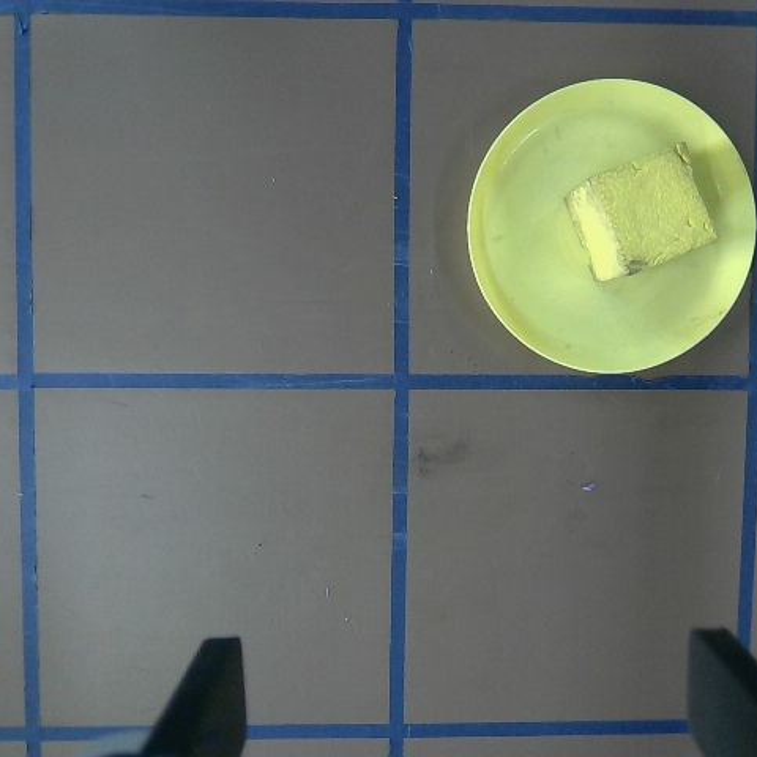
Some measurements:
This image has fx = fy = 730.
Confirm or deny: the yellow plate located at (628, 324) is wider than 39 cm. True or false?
False.
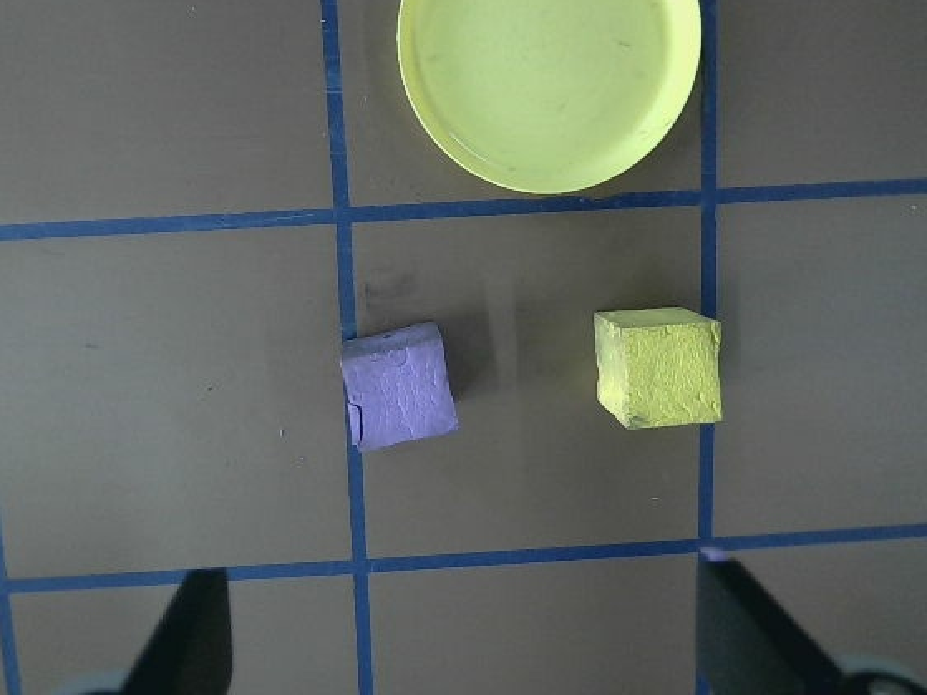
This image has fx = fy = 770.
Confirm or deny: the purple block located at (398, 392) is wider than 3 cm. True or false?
True.
